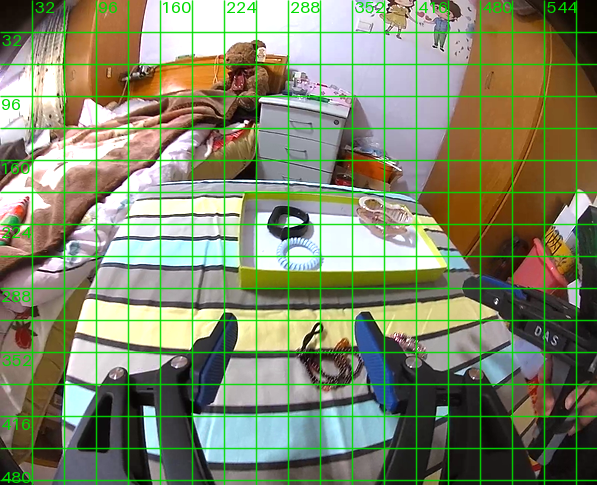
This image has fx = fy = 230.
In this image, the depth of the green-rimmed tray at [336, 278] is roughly 24.3 centimetres.
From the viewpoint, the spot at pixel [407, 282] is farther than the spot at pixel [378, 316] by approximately 3.8 centimetres.
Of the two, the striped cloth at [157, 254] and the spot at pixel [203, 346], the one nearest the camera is the spot at pixel [203, 346].
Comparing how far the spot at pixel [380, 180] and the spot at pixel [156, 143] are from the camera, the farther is the spot at pixel [380, 180].
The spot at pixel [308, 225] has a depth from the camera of 33.2 centimetres.
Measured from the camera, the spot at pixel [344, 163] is 113.6 centimetres away.
